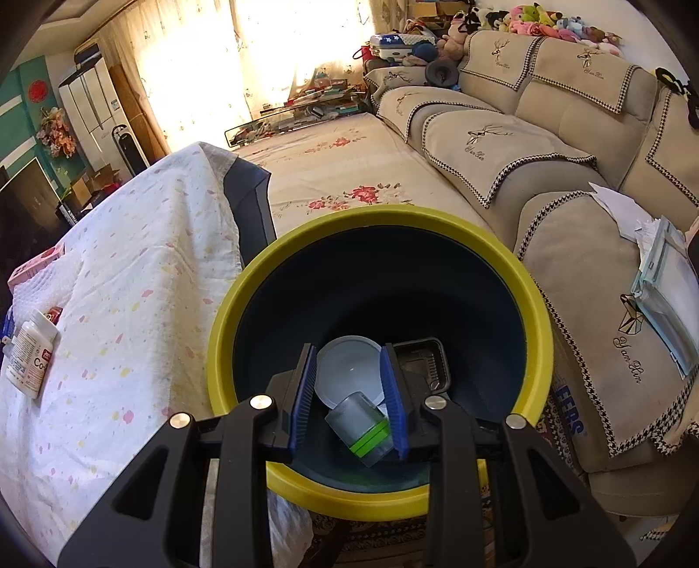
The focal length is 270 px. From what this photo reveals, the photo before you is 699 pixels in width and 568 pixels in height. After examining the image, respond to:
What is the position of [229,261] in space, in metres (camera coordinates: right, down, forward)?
(-0.120, -0.024, 0.255)

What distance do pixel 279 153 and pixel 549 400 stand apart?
6.517 ft

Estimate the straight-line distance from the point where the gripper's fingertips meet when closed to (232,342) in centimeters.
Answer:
10.1

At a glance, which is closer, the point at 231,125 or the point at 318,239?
the point at 318,239

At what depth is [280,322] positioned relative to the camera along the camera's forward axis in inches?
9.47

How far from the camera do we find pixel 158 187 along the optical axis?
0.278 m

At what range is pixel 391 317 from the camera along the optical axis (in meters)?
0.294

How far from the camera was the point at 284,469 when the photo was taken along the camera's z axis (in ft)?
0.393

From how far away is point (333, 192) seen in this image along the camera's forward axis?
116.5 cm

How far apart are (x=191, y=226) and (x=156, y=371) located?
7.18 inches

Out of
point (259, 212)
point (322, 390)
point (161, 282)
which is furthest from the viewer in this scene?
point (259, 212)

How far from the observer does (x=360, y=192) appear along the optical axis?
1.130 meters

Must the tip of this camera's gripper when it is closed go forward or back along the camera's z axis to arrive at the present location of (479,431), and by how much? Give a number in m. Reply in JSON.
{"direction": "back", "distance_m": 0.062}

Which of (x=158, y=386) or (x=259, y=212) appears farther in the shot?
(x=259, y=212)

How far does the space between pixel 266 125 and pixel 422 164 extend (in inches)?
63.13

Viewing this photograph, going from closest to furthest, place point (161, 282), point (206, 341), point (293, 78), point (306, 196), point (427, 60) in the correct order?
point (161, 282), point (206, 341), point (306, 196), point (427, 60), point (293, 78)

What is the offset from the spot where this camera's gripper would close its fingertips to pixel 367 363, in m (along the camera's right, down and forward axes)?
(0.024, 0.059, 0.192)

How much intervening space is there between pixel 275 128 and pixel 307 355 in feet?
8.094

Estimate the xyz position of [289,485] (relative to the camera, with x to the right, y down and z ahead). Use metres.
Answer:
(-0.030, 0.103, 0.108)

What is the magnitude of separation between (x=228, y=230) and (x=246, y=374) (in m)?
0.163

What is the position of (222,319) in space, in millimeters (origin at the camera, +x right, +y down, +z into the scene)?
(-93, 25, 185)

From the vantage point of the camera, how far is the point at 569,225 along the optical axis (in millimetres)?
464

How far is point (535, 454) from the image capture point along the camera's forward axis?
5.0 centimetres

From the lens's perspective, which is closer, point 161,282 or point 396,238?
point 161,282

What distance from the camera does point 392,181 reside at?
44.92 inches

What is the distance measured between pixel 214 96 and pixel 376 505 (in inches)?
115.22

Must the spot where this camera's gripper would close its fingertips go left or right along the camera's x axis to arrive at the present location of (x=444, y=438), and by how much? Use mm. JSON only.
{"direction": "right", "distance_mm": 25}
